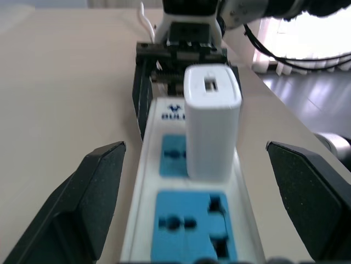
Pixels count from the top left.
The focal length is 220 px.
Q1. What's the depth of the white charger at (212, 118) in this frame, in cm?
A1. 9.7 cm

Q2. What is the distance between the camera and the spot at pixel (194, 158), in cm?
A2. 11.2 cm

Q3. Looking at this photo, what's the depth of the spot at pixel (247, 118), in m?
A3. 0.215 m

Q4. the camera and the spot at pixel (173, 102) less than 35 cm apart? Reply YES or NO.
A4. YES

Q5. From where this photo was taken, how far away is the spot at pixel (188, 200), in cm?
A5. 11.0 cm

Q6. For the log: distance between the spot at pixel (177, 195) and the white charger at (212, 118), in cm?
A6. 4.4 cm

